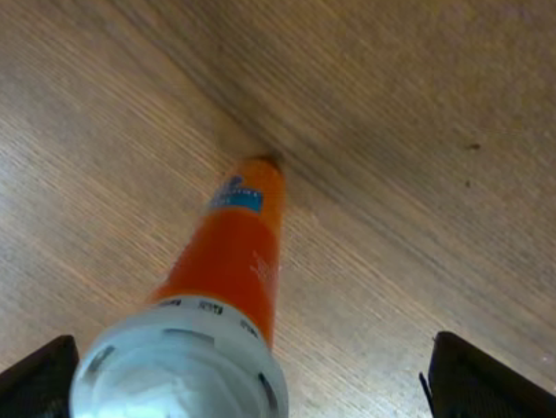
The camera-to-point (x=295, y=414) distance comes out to 235 mm.
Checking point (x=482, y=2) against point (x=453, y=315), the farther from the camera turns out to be point (x=453, y=315).
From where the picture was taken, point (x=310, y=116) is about 192 mm away.
